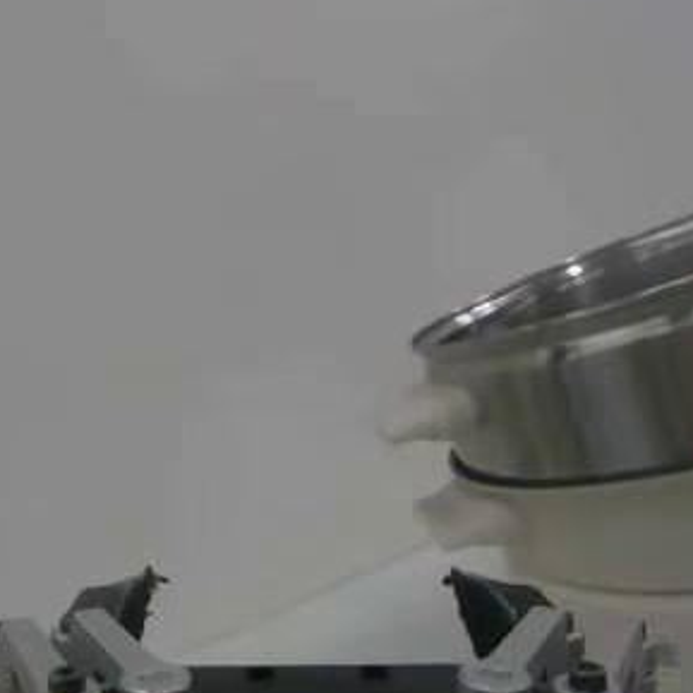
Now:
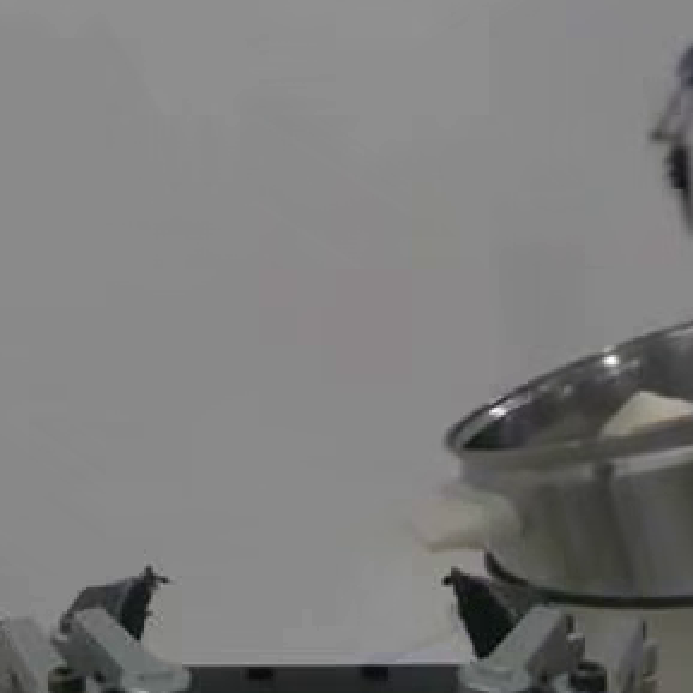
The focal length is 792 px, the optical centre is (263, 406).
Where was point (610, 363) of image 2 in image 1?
[574, 272]
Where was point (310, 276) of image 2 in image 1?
[284, 196]
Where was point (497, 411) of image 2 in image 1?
[463, 318]
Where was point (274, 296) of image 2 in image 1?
[249, 216]
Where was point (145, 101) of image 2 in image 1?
[115, 17]
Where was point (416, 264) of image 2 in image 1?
[389, 184]
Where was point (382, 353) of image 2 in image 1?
[356, 273]
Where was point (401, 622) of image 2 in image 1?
[376, 535]
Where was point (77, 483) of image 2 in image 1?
[57, 403]
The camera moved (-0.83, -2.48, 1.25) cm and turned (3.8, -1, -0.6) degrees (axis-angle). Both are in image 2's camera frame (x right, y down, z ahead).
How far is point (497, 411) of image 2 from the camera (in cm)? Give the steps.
In image 1: (463, 318)
Lens distortion: small
With the camera's turn undone = (463, 318) rotated by (-3.8, 1, 0.6) degrees = (477, 373)
Disparity in y = 373 - 411 = -38 px
Pixels from centre = 373 - 406 = -33 px
Depth = (focal length * move down - pixels from centre * move ahead) / disparity = (792 * (-2.48) - (-33) * 1.25) / (-38) = (-1964.16 - (-41.25)) / (-38) = -1922.91 / (-38) = 50.6 cm
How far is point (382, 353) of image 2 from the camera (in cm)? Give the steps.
In image 1: (356, 273)
Lens distortion: small
With the camera's turn undone = (356, 273) rotated by (-3.8, 1, 0.6) degrees = (370, 327)
Disparity in y = 327 - 353 = -26 px
Pixels from centre = 327 - 406 = -79 px
Depth = (focal length * move down - pixels from centre * move ahead) / disparity = (792 * (-2.48) - (-79) * 1.25) / (-26) = (-1964.16 - (-98.75)) / (-26) = -1865.41 / (-26) = 71.7 cm
